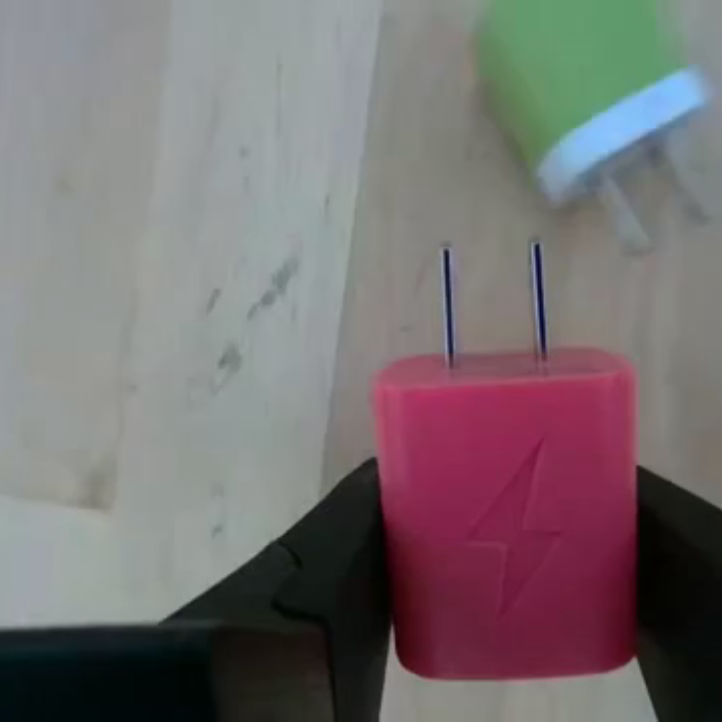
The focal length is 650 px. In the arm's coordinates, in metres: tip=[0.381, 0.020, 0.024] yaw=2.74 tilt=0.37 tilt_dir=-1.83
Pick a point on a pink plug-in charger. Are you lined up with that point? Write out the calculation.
Pink plug-in charger: pixel (506, 526)
Spot straight below the gripper: (496, 481)
Error right in the picture ≈ 0.000 m
Error up in the picture ≈ -0.001 m
Picture right, in the arm's axes = (cos(yaw), sin(yaw)) = (cos(2.74), sin(2.74)) = (-0.920, 0.391)
Picture up, in the arm's axes = (-sin(yaw), cos(yaw)) = (-0.391, -0.920)
Move = error right × picture right + error up × picture up = 0.000 × (-0.920, 0.391) + (-0.001) × (-0.391, -0.920) = (0.000, 0.001) m
New position = tip + move = (0.381, 0.020) + (0.000, 0.001) = (0.381, 0.021) m
Distance to move = √(0.000² + 0.001²) = 0.001 m
Lined up (within 0.02 m)? 0.001 < 0.02, so yes
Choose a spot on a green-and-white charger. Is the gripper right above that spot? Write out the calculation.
Green-and-white charger: pixel (586, 91)
Spot straight below the gripper: (496, 481)
Error right in the picture ≈ 0.016 m
Error up in the picture ≈ 0.067 m
Picture right, in the arm's axes = (cos(yaw), sin(yaw)) = (cos(2.74), sin(2.74)) = (-0.920, 0.391)
Picture up, in the arm's axes = (-sin(yaw), cos(yaw)) = (-0.391, -0.920)
Move = error right × picture right + error up × picture up = 0.016 × (-0.920, 0.391) + 0.067 × (-0.391, -0.920) = (-0.041, -0.055) m
New position = tip + move = (0.381, 0.020) + (-0.041, -0.055) = (0.340, -0.035) m
Distance to move = √((-0.041)² + (-0.055)²) = 0.069 m
Lined up (within 0.02 m)? 0.069 ≥ 0.02, so no
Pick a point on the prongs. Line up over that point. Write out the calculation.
Prongs: pixel (540, 301)
Spot straight below the gripper: (496, 481)
Error right in the picture ≈ 0.011 m
Error up in the picture ≈ 0.034 m
Picture right, in the arm's axes = (cos(yaw), sin(yaw)) = (cos(2.74), sin(2.74)) = (-0.920, 0.391)
Picture up, in the arm's axes = (-sin(yaw), cos(yaw)) = (-0.391, -0.920)
Move = error right × picture right + error up × picture up = 0.011 × (-0.920, 0.391) + 0.034 × (-0.391, -0.920) = (-0.023, -0.027) m
New position = tip + move = (0.381, 0.020) + (-0.023, -0.027) = (0.358, -0.007) m
Distance to move = √((-0.023)² + (-0.027)²) = 0.035 m
Lined up before moving (within 0.02 m)? 0.035 ≥ 0.02, so no
